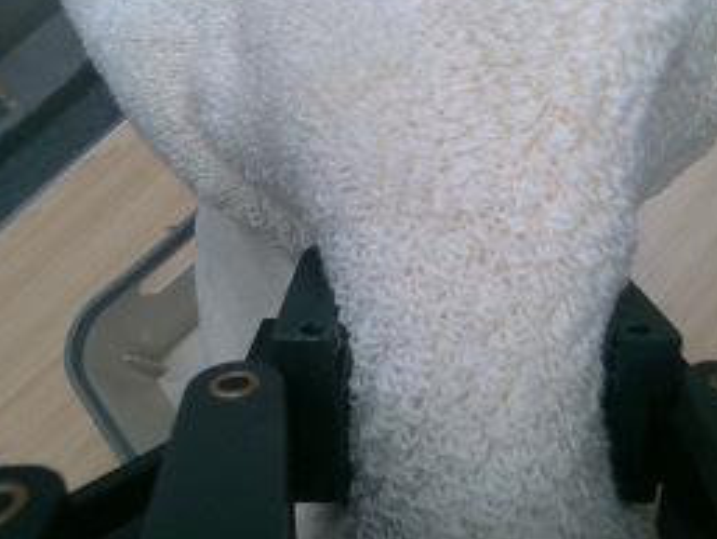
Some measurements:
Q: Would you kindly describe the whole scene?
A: A black gripper is holding a fluffy, off-white piece of fabric that fills much of the view. Behind it, a pale container with a grey rim rests on a light wood-grain surface. A dark area is visible in the upper left corner.
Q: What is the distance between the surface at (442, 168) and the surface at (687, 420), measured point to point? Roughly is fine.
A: 4 centimetres
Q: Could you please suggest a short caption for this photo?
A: Robot gripper holding a white towel
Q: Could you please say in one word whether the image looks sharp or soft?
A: Soft
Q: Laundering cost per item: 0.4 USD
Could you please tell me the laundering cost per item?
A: 0.4 USD
